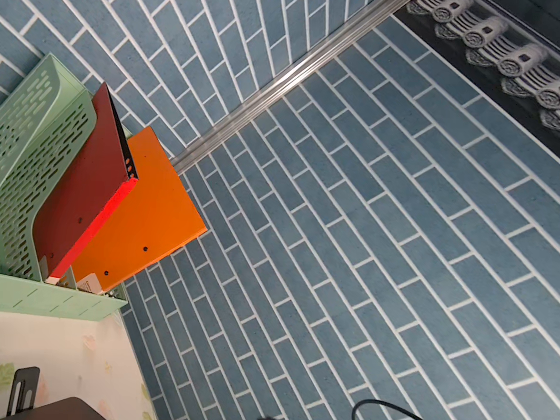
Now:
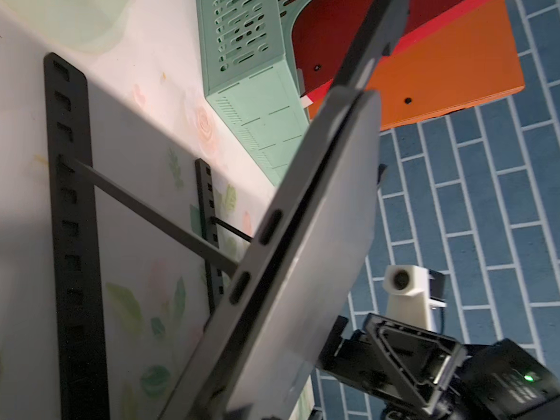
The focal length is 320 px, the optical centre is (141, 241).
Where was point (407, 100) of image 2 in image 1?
[145, 248]
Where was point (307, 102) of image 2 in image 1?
[54, 280]
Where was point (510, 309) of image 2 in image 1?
[300, 373]
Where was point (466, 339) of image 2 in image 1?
[284, 410]
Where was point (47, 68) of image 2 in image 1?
out of view
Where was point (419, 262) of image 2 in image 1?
[234, 350]
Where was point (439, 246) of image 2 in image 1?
[242, 333]
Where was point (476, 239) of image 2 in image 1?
[261, 320]
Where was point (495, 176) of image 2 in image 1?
[255, 268]
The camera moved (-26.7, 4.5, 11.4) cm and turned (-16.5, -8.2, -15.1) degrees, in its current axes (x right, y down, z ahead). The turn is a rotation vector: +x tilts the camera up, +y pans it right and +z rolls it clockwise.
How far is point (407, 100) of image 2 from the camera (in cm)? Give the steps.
Match in image 1: (145, 248)
Lens distortion: small, but non-square pixels can throw off triangulation
Depth by eye ≈ 45.7 cm
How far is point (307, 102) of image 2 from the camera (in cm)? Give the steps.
Match in image 1: (54, 280)
Lens distortion: small, but non-square pixels can throw off triangulation
Depth by eye ≈ 40.7 cm
